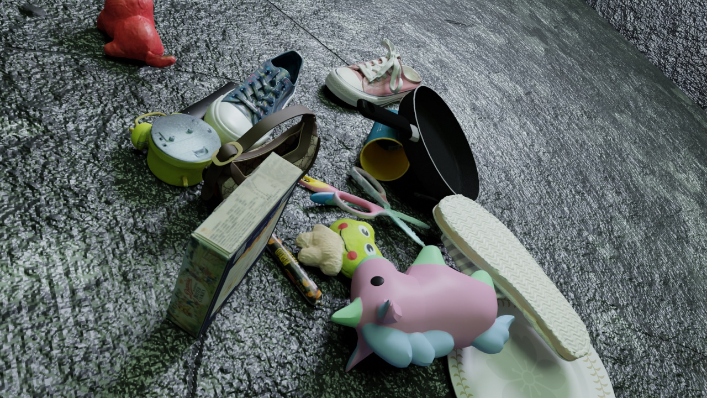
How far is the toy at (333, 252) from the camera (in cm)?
64.4
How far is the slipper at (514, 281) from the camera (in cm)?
69.5
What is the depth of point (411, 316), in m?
0.526
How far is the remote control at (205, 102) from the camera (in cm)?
73.0
